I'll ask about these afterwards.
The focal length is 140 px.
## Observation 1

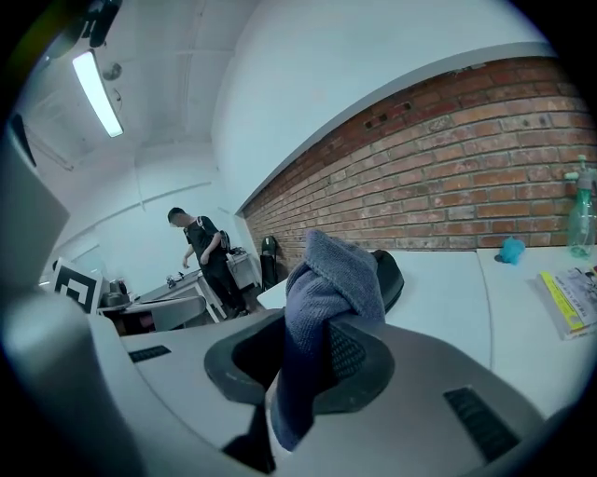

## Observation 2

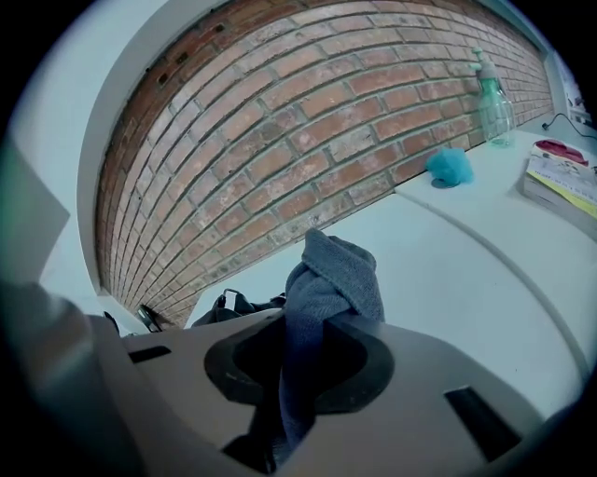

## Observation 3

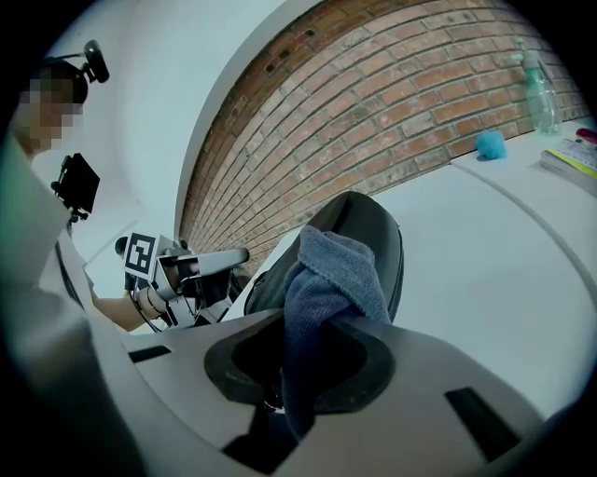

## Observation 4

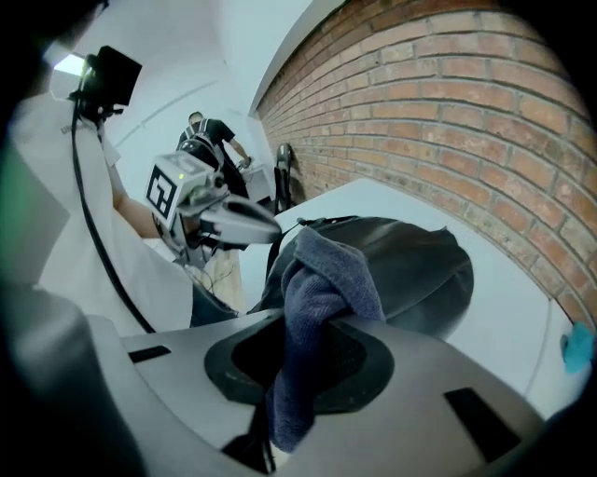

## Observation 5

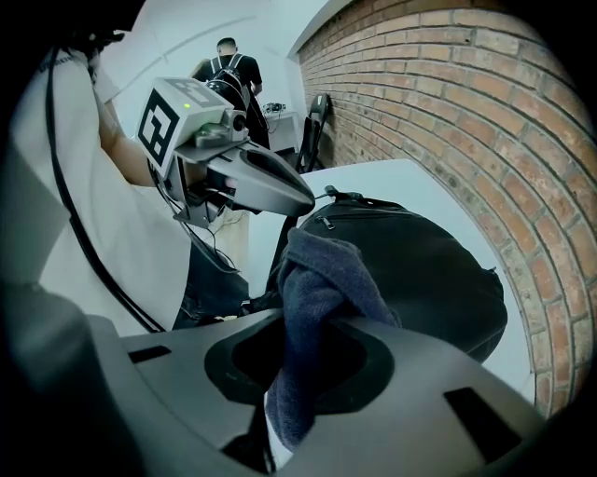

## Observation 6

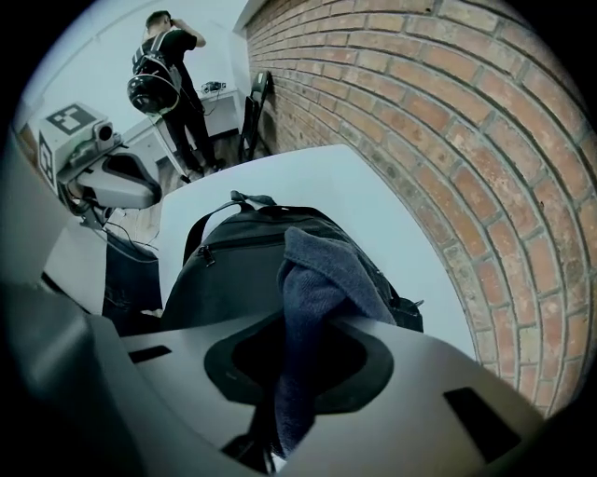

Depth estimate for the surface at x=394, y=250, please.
approximately 270 mm
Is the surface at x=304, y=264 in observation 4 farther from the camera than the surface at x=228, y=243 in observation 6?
nope
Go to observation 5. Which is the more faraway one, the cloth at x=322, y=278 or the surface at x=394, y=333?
the cloth at x=322, y=278
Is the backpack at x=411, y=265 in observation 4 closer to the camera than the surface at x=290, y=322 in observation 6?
nope
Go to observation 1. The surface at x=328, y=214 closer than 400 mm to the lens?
nope
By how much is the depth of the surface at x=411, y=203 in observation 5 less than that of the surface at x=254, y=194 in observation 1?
1199 mm
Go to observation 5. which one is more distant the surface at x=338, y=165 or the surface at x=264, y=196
the surface at x=338, y=165
